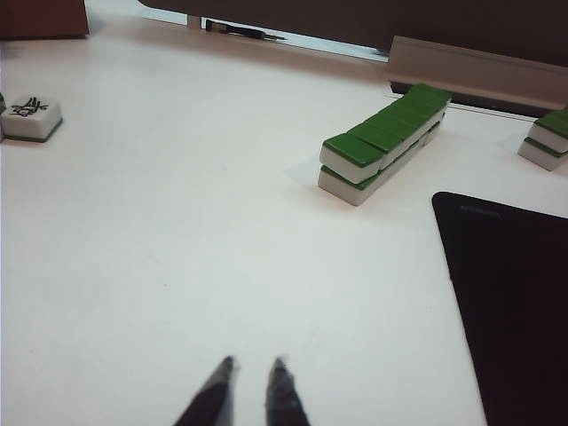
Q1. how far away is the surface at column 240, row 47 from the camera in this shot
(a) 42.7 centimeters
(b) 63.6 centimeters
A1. b

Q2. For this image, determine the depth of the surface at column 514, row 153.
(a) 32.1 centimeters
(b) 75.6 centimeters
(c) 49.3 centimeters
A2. c

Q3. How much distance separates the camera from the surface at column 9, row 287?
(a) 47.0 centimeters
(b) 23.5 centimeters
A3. b

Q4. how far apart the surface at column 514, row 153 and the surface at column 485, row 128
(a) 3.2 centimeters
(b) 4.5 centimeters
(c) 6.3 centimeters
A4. c

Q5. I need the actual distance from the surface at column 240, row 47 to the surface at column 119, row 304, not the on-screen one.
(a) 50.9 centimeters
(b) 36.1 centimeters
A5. a

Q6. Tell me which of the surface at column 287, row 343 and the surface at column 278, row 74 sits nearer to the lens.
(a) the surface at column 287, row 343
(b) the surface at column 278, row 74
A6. a

